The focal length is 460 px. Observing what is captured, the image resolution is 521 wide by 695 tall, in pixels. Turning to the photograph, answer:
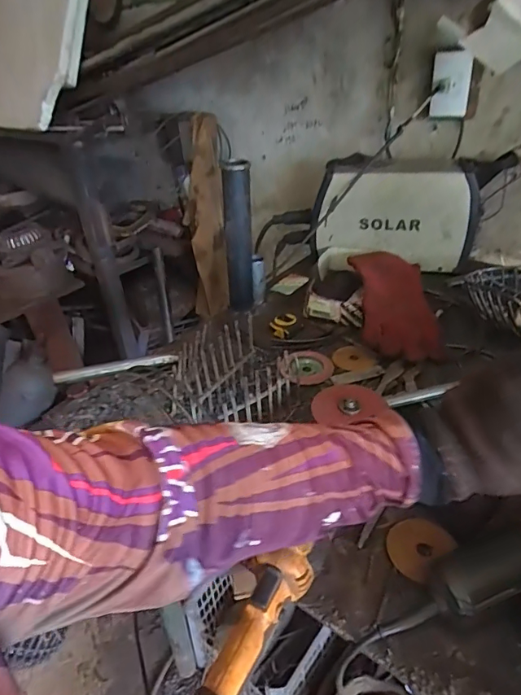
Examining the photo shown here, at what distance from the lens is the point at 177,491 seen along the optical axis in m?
0.283

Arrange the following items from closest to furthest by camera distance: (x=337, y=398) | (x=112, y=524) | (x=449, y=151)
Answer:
(x=112, y=524) → (x=337, y=398) → (x=449, y=151)

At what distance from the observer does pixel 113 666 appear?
1223mm

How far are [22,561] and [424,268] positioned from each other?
1.047 metres

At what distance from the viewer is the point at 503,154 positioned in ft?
3.447

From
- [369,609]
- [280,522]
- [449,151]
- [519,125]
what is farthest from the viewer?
[449,151]

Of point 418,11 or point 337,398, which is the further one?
point 418,11

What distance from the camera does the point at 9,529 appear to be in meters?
0.196

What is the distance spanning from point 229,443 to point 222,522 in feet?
0.170

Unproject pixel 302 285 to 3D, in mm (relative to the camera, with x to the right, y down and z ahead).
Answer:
(101, -150, 1096)

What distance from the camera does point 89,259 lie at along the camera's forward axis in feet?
4.748

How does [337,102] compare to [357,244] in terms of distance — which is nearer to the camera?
[357,244]

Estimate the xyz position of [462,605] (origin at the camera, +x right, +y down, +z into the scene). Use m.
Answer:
(0.177, 0.226, 0.398)

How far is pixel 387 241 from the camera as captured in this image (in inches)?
42.11

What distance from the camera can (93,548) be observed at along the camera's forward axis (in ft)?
0.745

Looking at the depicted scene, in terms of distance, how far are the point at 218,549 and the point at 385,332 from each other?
59.3 cm

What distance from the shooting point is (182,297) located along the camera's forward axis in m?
1.769

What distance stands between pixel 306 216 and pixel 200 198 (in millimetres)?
409

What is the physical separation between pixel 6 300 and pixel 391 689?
1421 millimetres

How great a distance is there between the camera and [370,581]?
473mm

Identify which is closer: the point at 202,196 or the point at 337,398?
the point at 337,398

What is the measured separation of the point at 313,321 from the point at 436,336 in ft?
0.802

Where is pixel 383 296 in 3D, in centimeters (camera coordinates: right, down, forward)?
(24.0, -9.9, 88.5)
